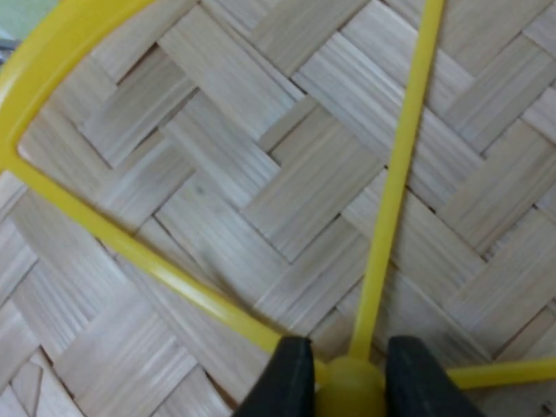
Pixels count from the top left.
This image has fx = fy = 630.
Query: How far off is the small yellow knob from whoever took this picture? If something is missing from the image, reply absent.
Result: 0.103 m
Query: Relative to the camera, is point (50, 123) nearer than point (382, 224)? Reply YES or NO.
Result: NO
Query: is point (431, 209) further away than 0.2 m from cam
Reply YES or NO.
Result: NO
